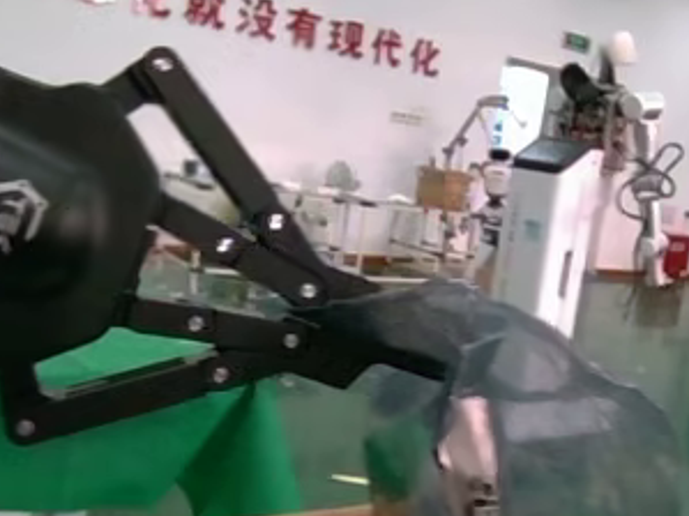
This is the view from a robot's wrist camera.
What distance separates the point at 420,90 from the camera? Round it. -> Roughly 6.2 meters.
How far into the scene is the packaging at pixel 547,473, counting from the camera? Round it. -> Roughly 0.2 meters.
Distance from the packaging at pixel 547,473 to the point at 462,84? Round it. -> Roughly 6.3 meters.
